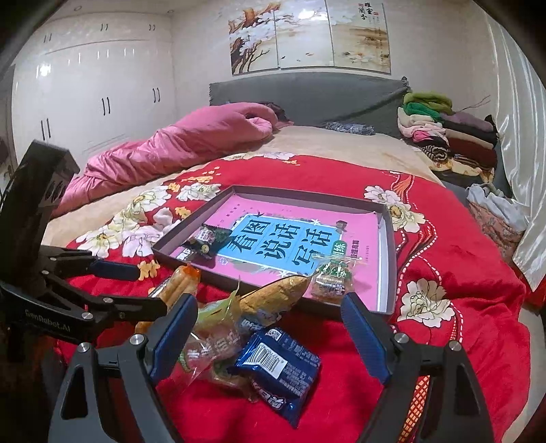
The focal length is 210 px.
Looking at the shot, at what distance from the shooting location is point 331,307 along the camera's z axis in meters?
0.173

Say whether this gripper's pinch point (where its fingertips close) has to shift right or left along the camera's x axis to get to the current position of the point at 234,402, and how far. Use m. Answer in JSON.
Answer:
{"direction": "left", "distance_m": 0.031}

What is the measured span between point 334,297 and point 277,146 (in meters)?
0.888

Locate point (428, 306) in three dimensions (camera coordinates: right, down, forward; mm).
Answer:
(201, 87, 201)

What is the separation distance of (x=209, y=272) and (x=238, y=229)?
0.133m

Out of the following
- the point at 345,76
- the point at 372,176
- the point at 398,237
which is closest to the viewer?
the point at 398,237

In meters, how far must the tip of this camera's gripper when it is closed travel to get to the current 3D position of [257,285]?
0.070

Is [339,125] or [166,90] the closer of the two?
[339,125]

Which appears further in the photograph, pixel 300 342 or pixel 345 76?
pixel 345 76

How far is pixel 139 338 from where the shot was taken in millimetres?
68

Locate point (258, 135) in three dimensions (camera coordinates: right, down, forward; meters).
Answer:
(-0.061, -0.528, 0.977)

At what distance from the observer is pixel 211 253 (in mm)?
272

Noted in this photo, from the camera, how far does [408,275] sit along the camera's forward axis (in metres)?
0.214

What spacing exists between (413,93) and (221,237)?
6.300 feet

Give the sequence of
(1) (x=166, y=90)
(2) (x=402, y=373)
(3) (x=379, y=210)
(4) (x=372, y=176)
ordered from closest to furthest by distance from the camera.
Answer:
(2) (x=402, y=373) → (3) (x=379, y=210) → (4) (x=372, y=176) → (1) (x=166, y=90)

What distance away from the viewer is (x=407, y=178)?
0.508m

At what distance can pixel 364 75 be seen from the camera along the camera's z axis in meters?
1.436

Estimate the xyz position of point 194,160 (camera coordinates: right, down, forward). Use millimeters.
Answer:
(-311, -318, 774)

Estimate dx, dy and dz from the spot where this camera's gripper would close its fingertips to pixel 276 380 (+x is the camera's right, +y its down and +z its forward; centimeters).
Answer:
(0.3, 6.2, -0.8)

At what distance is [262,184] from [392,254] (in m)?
0.351

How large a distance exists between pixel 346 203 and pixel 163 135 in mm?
763

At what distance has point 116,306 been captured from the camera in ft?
0.344

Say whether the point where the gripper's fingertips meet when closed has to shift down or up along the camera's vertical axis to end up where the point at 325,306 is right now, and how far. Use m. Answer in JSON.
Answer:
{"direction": "down", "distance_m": 0.024}

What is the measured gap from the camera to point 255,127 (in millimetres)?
909

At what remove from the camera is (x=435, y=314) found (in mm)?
177

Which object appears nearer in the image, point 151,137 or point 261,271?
point 261,271

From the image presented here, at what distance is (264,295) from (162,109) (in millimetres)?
3072
